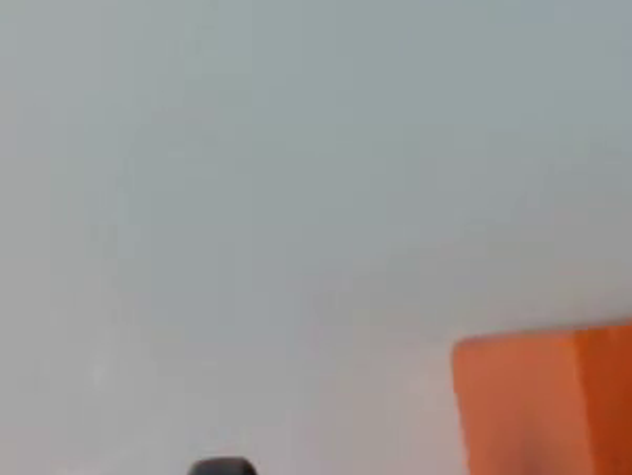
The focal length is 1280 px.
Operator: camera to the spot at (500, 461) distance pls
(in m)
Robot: 0.173 meters or so.
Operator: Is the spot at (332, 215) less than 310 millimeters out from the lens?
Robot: yes
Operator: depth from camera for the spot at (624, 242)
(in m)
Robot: Roughly 0.199 meters from the viewpoint.
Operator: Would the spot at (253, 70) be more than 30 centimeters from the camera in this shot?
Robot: no
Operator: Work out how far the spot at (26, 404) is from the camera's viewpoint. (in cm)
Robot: Depth: 18.3 centimeters.
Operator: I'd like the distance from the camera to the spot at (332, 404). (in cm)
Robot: Looks like 18.9 centimeters.
